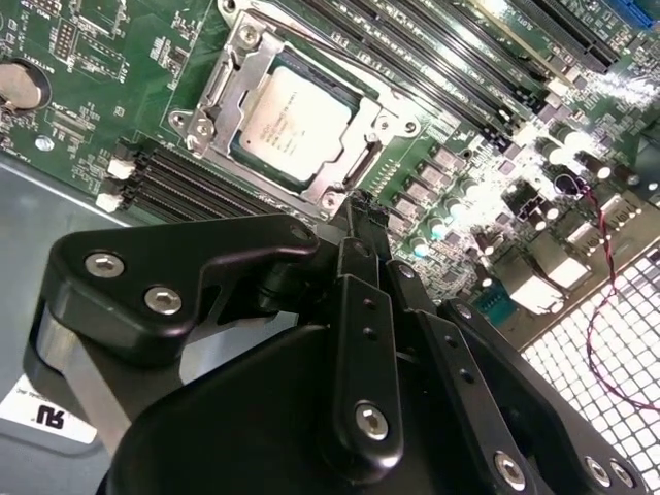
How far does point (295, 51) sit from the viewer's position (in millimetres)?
172

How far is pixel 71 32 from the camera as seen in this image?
6.79 inches

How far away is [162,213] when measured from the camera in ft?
0.71

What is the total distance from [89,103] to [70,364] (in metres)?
0.16

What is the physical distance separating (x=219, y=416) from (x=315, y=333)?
30 millimetres

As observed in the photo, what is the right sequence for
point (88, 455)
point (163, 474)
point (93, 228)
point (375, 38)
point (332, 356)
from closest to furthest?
point (163, 474) → point (332, 356) → point (88, 455) → point (375, 38) → point (93, 228)

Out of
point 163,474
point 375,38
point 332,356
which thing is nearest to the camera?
point 163,474

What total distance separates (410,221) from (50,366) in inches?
6.95

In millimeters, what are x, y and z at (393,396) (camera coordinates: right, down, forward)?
(11, 26, 70)

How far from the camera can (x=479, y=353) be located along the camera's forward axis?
107 millimetres

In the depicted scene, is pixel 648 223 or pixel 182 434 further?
pixel 648 223

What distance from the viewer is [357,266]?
11.3 centimetres

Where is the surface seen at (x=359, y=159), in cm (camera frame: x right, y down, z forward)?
(1.5, -4.1, 19.6)

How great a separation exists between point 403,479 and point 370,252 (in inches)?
2.82

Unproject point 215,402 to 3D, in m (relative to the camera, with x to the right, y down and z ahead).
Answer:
(-0.018, 0.024, 0.063)

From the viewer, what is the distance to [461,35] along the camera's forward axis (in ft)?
0.56

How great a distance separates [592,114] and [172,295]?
203 mm

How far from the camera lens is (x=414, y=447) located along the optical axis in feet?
0.23

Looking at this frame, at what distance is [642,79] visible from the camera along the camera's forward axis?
180 mm

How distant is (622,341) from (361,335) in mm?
157

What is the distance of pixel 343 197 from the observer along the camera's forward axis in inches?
8.18

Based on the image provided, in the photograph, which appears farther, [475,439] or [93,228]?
[93,228]

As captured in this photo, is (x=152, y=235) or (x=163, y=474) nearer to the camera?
(x=163, y=474)
